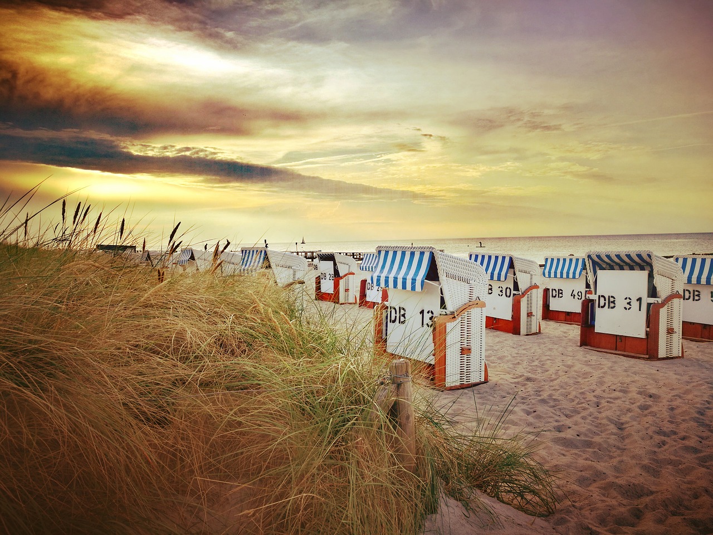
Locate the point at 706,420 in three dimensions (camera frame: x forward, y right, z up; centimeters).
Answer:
(439, 371, -162)

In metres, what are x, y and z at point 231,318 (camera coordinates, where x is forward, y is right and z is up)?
(3.07, -0.93, -0.38)

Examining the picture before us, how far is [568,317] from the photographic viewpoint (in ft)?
35.4

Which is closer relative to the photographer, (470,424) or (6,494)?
(6,494)

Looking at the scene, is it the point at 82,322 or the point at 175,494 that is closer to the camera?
the point at 175,494

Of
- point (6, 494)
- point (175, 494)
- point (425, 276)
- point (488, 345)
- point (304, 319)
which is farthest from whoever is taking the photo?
point (488, 345)

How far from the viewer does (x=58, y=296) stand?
260 centimetres

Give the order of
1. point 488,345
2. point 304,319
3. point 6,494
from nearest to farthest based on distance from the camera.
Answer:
point 6,494 → point 304,319 → point 488,345

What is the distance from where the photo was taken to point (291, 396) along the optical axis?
2355mm

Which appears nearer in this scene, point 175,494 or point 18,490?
point 18,490

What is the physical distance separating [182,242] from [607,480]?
4.25m

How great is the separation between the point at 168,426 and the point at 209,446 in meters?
0.26

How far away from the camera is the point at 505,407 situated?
4.69 m

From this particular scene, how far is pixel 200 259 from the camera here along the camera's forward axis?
1105cm

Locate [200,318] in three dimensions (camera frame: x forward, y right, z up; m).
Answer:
(3.24, -1.22, -0.40)

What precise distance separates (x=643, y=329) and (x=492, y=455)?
18.8 feet

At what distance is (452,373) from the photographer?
5430 mm

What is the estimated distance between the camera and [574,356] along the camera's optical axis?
23.5 ft

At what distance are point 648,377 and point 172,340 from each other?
641cm

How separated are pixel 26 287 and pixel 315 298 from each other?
2.35 m

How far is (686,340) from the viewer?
8797mm

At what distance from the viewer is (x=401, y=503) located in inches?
81.6

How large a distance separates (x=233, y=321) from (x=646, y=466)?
3.60 meters
